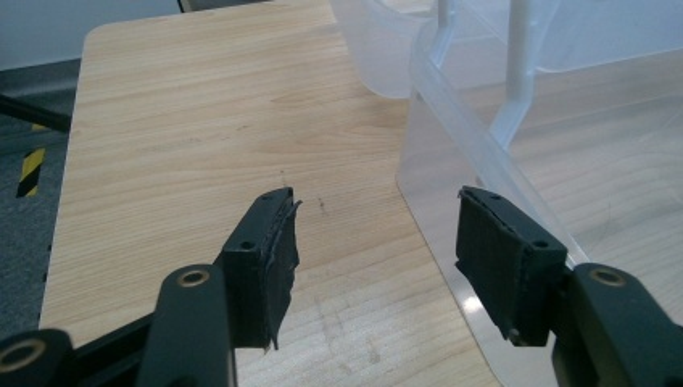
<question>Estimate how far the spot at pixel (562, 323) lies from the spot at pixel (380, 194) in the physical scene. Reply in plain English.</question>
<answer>The 3D distance between the spot at pixel (380, 194) and the spot at pixel (562, 323) comes to 7.1 inches.</answer>
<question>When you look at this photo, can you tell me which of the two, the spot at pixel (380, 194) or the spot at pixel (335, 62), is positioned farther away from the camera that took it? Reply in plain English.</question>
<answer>From the camera's viewpoint, the farther of the spot at pixel (380, 194) and the spot at pixel (335, 62) is the spot at pixel (335, 62).</answer>
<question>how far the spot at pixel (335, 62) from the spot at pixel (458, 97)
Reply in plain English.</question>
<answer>The Euclidean distance from the spot at pixel (335, 62) to the spot at pixel (458, 97) measures 8.7 inches.</answer>
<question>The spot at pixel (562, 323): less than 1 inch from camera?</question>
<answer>No</answer>
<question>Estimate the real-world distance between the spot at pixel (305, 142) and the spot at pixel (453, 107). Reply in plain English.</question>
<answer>A straight line from the spot at pixel (305, 142) to the spot at pixel (453, 107) would be 5.8 inches long.</answer>
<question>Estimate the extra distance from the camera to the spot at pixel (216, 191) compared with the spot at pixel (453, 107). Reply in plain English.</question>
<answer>Depth-wise, the spot at pixel (216, 191) exceeds the spot at pixel (453, 107) by 3.7 inches.</answer>
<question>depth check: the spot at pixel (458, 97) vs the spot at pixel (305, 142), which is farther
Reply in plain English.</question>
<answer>When the spot at pixel (458, 97) and the spot at pixel (305, 142) are compared by camera distance, the farther is the spot at pixel (305, 142).</answer>
